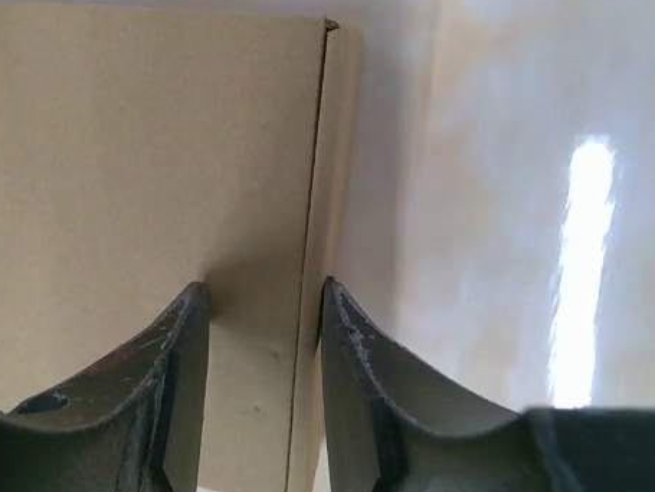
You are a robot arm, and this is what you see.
What depth would a depth sensor at the camera report for pixel [111, 320]? A rough figure will do. 15 cm.
From the camera, how far is pixel [523, 13]? A rough figure will do. 14 cm.
6 cm: is pixel [265, 89] farther than that from the camera? (Y/N) Y.
Not the pixel distance, the real one: how far is pixel [265, 89] from pixel [124, 192]? A rough figure will do. 5 cm.
Give the depth of pixel [124, 192] relative to the camera. A rough figure will do. 14 cm.
